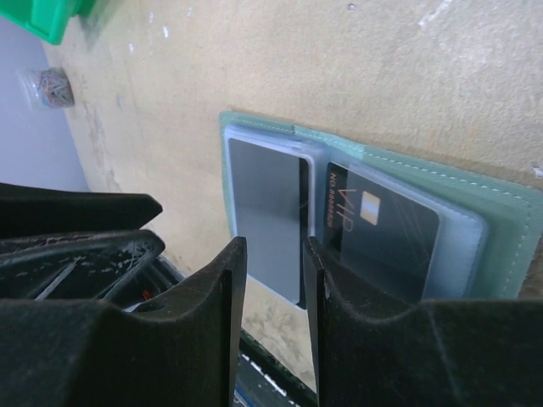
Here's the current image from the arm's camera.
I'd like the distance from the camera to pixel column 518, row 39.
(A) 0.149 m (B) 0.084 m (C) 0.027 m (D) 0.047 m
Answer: B
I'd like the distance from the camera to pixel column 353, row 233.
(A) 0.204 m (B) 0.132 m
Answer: B
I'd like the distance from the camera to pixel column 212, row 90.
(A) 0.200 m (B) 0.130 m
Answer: A
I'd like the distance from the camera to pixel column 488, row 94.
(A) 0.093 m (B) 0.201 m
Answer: A
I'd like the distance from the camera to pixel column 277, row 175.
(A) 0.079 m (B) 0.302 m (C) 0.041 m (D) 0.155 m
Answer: D
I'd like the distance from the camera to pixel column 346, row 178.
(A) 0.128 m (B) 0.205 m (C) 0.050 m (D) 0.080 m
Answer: A
